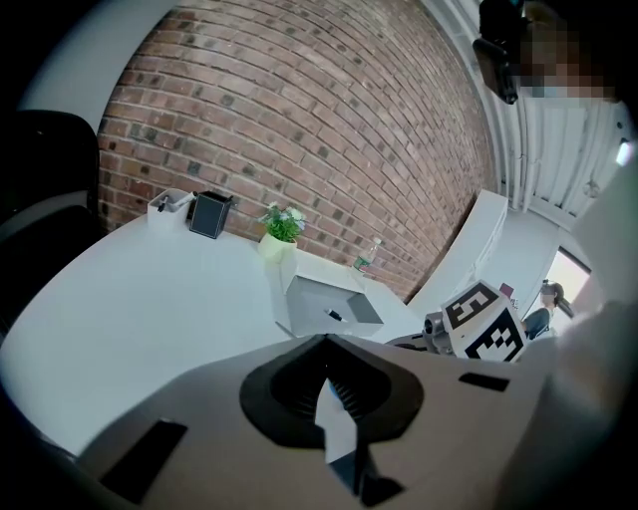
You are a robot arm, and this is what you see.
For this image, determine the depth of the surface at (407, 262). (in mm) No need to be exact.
1005 mm.
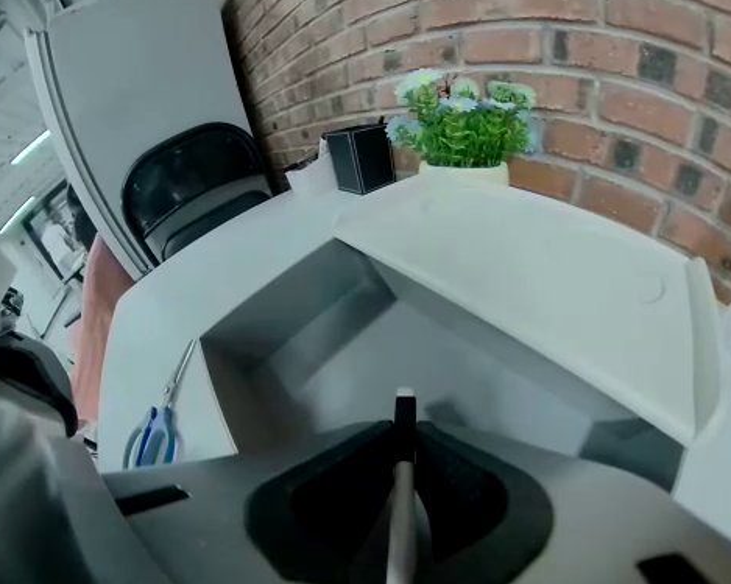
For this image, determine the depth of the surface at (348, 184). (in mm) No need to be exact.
451 mm.
